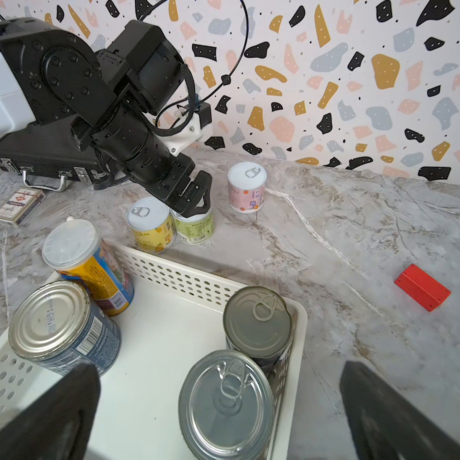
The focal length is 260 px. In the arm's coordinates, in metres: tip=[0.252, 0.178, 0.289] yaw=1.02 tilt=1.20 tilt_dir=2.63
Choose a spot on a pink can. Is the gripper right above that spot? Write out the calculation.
Pink can: pixel (245, 176)
Where the gripper would land: (239, 434)
Gap right in the image ≈ 0.023 m
Gap up in the image ≈ 0.375 m
Image right, in the arm's axes = (cos(yaw), sin(yaw)) = (cos(1.02), sin(1.02)) = (0.523, 0.852)
Image up, in the arm's axes = (-sin(yaw), cos(yaw)) = (-0.852, 0.523)
Move = gap right × image right + gap up × image up = 0.023 × (0.523, 0.852) + 0.375 × (-0.852, 0.523) = (-0.307, 0.216) m
Goal = tip + move = (0.252, 0.178) + (-0.307, 0.216) = (-0.055, 0.394) m
Length of the move = √((-0.307)² + 0.216²) = 0.375 m
Lined up (within 0.02 m)? 0.375 ≥ 0.02, so no
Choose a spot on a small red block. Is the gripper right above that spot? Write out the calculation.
Small red block: pixel (414, 280)
Where the gripper would land: (239, 434)
Gap right in the image ≈ 0.263 m
Gap up in the image ≈ 0.180 m
Image right, in the arm's axes = (cos(yaw), sin(yaw)) = (cos(1.02), sin(1.02)) = (0.523, 0.852)
Image up, in the arm's axes = (-sin(yaw), cos(yaw)) = (-0.852, 0.523)
Move = gap right × image right + gap up × image up = 0.263 × (0.523, 0.852) + 0.180 × (-0.852, 0.523) = (-0.016, 0.318) m
Goal = tip + move = (0.252, 0.178) + (-0.016, 0.318) = (0.236, 0.496) m
Length of the move = √((-0.016)² + 0.318²) = 0.318 m
Lined up (within 0.02 m)? 0.318 ≥ 0.02, so no
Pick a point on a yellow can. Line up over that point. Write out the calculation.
Yellow can: pixel (148, 214)
Where the gripper would land: (239, 434)
Gap right in the image ≈ -0.149 m
Gap up in the image ≈ 0.290 m
Image right, in the arm's axes = (cos(yaw), sin(yaw)) = (cos(1.02), sin(1.02)) = (0.523, 0.852)
Image up, in the arm's axes = (-sin(yaw), cos(yaw)) = (-0.852, 0.523)
Move = gap right × image right + gap up × image up = -0.149 × (0.523, 0.852) + 0.290 × (-0.852, 0.523) = (-0.325, 0.025) m
Goal = tip + move = (0.252, 0.178) + (-0.325, 0.025) = (-0.073, 0.203) m
Length of the move = √((-0.325)² + 0.025²) = 0.326 m
Lined up before moving (within 0.02 m)? 0.326 ≥ 0.02, so no
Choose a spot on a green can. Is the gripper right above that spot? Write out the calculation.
Green can: pixel (194, 229)
Where the gripper would land: (239, 434)
Gap right in the image ≈ -0.071 m
Gap up in the image ≈ 0.274 m
Image right, in the arm's axes = (cos(yaw), sin(yaw)) = (cos(1.02), sin(1.02)) = (0.523, 0.852)
Image up, in the arm's axes = (-sin(yaw), cos(yaw)) = (-0.852, 0.523)
Move = gap right × image right + gap up × image up = -0.071 × (0.523, 0.852) + 0.274 × (-0.852, 0.523) = (-0.271, 0.083) m
Goal = tip + move = (0.252, 0.178) + (-0.271, 0.083) = (-0.019, 0.261) m
Length of the move = √((-0.271)² + 0.083²) = 0.283 m
Lined up (within 0.02 m)? 0.283 ≥ 0.02, so no
